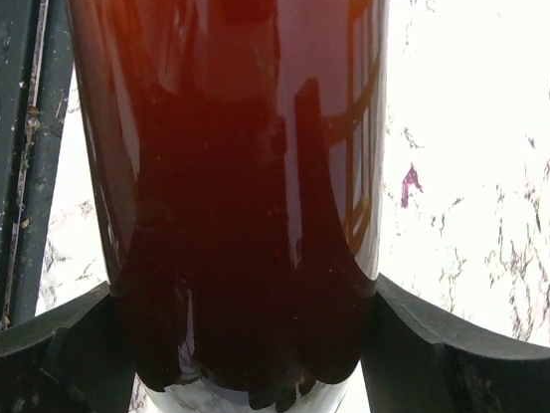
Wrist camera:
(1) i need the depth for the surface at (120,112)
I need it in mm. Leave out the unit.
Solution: 66
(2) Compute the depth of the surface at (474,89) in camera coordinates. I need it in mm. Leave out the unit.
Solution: 251
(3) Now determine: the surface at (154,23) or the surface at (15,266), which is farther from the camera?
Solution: surface at (15,266)
